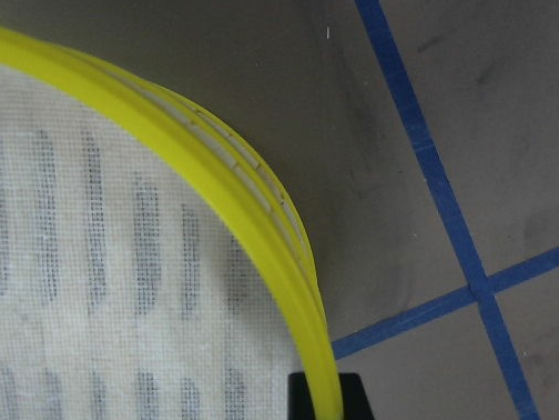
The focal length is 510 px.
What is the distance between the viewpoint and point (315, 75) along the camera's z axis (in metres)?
0.24

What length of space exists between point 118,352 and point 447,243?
16.1 cm

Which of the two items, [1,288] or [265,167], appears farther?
[265,167]

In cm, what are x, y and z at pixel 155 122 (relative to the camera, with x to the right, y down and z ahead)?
(-2.8, -2.0, 11.8)

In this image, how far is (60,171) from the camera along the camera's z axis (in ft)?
0.50

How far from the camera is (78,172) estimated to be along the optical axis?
153mm

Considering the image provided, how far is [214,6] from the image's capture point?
0.23 meters

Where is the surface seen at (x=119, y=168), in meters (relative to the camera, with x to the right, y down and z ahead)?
(-0.047, -0.012, 0.152)

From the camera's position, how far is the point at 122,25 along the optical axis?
9.16 inches

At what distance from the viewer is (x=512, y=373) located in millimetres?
261

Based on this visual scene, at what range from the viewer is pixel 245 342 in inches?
6.32

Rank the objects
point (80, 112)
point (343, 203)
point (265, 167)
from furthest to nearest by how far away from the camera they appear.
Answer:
point (343, 203)
point (265, 167)
point (80, 112)

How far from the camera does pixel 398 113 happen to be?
239mm

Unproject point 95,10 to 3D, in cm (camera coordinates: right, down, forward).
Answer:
(-8.2, -8.9, 23.2)

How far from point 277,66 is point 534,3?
0.12m

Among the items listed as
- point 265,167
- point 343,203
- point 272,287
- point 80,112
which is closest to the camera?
point 272,287

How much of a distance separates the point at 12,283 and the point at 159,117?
83 mm

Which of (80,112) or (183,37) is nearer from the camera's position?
(80,112)

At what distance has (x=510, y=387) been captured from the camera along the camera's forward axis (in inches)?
10.31

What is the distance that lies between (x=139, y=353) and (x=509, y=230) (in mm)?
182

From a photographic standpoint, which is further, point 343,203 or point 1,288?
point 343,203

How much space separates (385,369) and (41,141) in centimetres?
19.4

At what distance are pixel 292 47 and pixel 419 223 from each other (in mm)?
103
